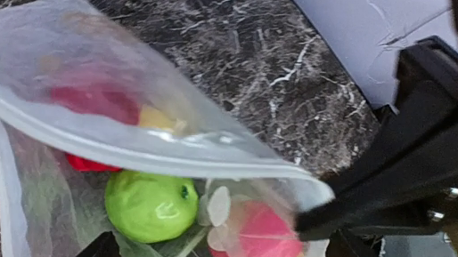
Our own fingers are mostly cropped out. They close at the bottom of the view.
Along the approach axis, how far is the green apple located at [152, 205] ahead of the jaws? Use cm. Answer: Approx. 9.9 cm.
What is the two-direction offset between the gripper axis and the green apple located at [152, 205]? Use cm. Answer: It's 5.2 cm to the left and 8.5 cm down.
